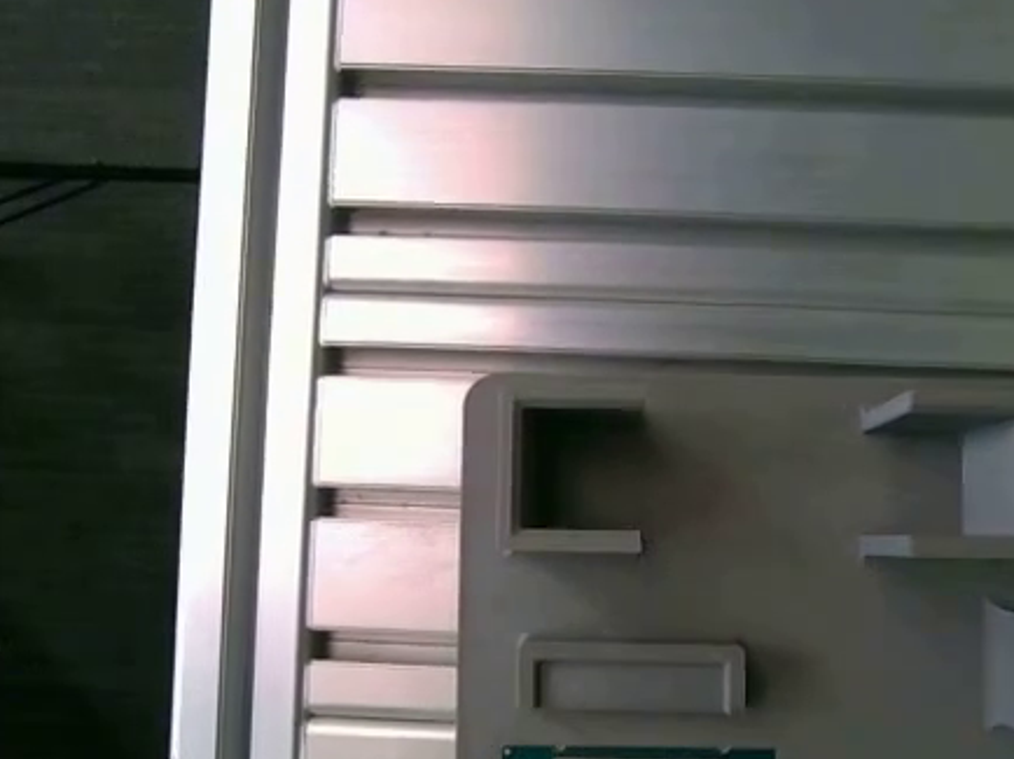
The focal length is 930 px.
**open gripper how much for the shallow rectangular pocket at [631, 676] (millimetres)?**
19 mm

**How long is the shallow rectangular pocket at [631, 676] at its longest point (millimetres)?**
Best guess, 57 mm.

